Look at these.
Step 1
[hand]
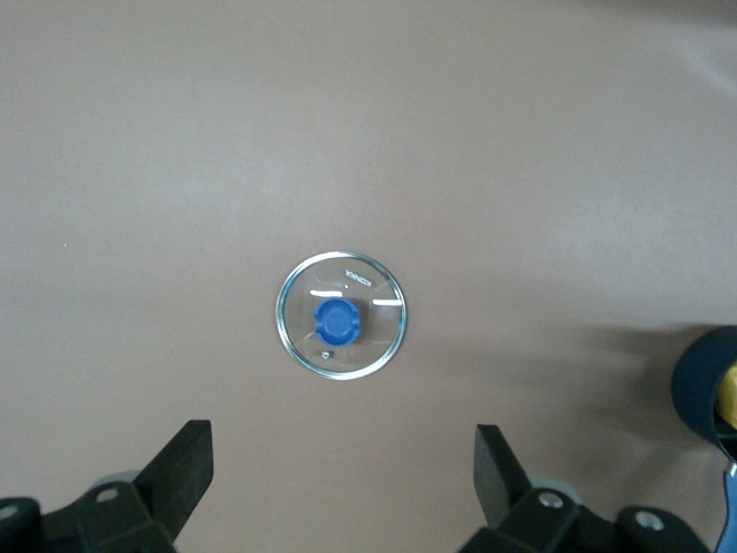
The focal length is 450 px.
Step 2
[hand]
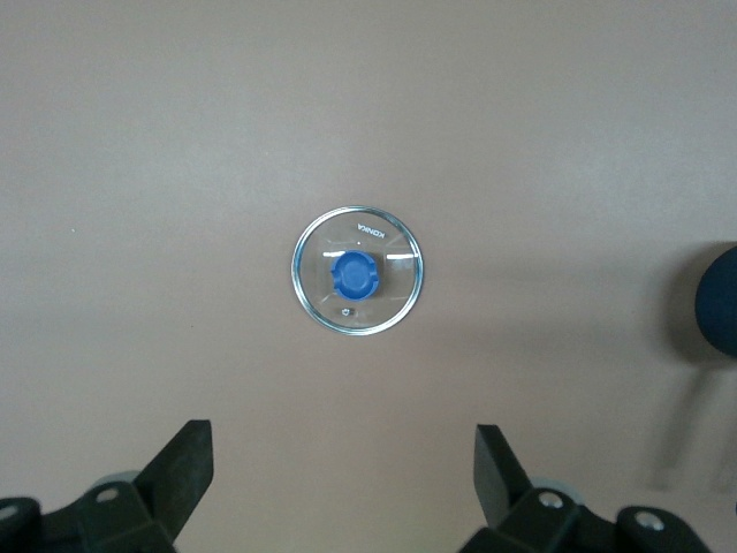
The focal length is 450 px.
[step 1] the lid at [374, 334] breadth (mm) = 175
